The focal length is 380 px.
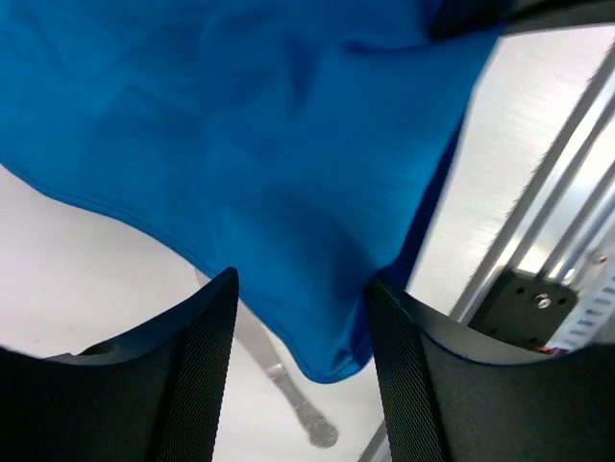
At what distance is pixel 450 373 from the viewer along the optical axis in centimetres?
6.6

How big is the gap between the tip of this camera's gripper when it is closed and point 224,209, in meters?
0.084

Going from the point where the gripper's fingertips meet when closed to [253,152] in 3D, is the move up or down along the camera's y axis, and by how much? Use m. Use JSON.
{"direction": "up", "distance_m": 0.061}

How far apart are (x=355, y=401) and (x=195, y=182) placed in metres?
0.236

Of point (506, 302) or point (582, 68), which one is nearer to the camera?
point (582, 68)

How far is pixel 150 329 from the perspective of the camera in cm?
8.9

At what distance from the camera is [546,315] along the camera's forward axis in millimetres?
302

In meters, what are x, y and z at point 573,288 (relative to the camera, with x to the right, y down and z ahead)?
(0.209, 0.043, 0.294)

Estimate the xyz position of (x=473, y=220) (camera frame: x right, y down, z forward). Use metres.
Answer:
(0.114, -0.008, 0.261)

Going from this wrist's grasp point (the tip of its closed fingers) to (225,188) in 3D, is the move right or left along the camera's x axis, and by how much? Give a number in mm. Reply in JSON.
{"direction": "left", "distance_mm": 43}

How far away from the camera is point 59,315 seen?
0.258 m

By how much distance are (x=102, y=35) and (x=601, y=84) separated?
0.931 feet

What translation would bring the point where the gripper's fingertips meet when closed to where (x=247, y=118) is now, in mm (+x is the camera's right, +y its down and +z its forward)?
(-29, -79, 50)

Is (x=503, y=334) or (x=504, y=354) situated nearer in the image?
(x=504, y=354)

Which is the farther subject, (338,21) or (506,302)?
(506,302)

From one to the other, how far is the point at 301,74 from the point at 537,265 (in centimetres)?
22.6

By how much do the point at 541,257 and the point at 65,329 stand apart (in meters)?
0.350

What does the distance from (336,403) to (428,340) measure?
0.276 m

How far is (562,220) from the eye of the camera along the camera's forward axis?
0.268m

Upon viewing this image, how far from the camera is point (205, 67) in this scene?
0.636 feet

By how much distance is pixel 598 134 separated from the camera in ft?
0.793

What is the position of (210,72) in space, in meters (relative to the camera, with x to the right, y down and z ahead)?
(-0.051, -0.083, 0.195)

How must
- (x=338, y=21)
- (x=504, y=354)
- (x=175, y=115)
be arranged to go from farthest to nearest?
(x=175, y=115) → (x=338, y=21) → (x=504, y=354)

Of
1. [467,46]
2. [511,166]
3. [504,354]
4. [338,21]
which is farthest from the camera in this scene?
[511,166]

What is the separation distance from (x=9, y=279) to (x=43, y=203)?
6.3cm

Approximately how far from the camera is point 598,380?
0.122 ft

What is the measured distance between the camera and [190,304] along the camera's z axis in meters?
0.107
